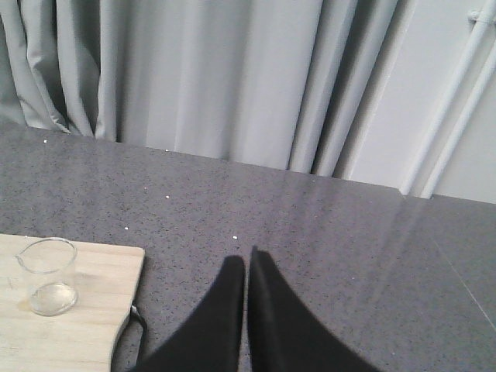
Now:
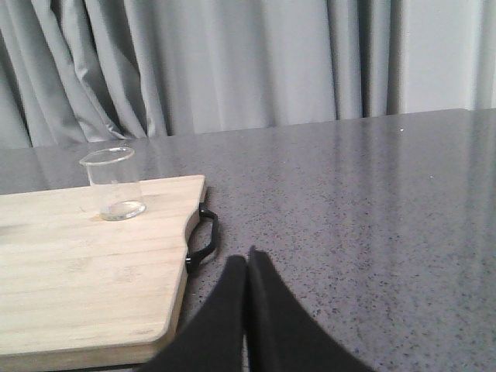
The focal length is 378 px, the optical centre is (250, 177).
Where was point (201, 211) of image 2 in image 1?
[131, 311]
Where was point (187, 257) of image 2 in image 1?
out of view
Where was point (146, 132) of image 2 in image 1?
[93, 132]
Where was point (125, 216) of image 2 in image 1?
[55, 311]
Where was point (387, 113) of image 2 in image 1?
[332, 175]
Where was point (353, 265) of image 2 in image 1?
out of view
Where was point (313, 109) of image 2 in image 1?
[268, 154]
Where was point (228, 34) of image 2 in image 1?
[203, 63]
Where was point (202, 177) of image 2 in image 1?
[142, 252]
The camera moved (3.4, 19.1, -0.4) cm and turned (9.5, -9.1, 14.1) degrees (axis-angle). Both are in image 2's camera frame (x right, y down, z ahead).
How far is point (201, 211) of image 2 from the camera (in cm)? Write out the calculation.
Same point in image 1: (131, 311)
Lens distortion: small
Without the rotation = (131, 311) rotated by (-9.5, 9.1, -14.1) degrees = (232, 400)
Shift in y = 400 - 211 = 189 px
Pixels from centre = 400 - 177 = 223 px
Depth = (focal length × move down - pixels from centre × move ahead) / shift = (378 × 19.1 - 223 × (-0.4)) / 189 = (7219.8 - (-89.2)) / 189 = 7309 / 189 = 38.7 cm
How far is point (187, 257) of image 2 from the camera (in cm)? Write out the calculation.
Same point in image 1: out of view, so can't triangulate
Depth by eye ≈ 29.6 cm
